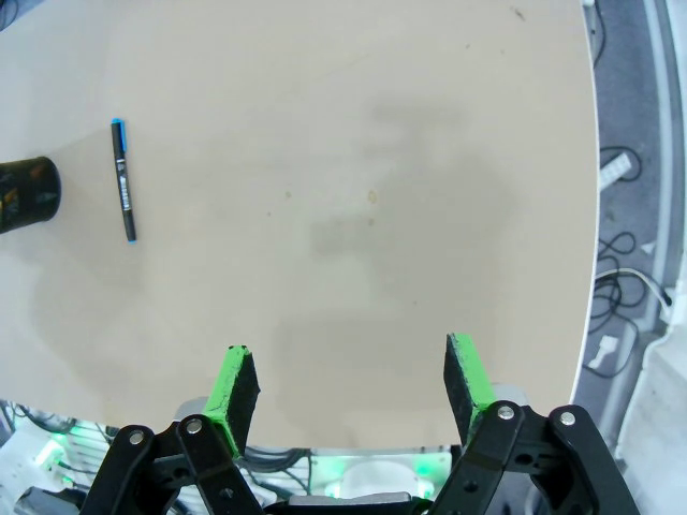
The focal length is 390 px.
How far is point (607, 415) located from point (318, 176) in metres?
1.706

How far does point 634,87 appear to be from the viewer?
3.226ft

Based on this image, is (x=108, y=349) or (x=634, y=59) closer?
(x=108, y=349)

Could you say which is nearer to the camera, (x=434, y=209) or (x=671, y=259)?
(x=434, y=209)

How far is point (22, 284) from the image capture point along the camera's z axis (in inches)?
15.92

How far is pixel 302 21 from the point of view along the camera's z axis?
1.000 ft

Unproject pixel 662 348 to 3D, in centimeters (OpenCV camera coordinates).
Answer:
(125.9, 32.8, 114.4)

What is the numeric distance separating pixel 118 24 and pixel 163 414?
1.535 feet

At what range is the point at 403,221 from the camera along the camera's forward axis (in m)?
0.350

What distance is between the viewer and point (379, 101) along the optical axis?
0.321 m

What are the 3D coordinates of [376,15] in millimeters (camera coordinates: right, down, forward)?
(28, -224, 299)

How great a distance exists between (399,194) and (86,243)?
13.81 inches

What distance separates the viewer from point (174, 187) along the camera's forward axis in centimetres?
35.5

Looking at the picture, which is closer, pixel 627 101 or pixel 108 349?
pixel 108 349

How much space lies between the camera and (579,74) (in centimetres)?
29.6

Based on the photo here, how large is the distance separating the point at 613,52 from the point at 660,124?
1.047 ft

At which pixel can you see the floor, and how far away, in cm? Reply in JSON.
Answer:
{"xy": [644, 129], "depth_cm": 102.0}

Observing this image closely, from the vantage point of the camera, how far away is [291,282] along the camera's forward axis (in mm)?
373
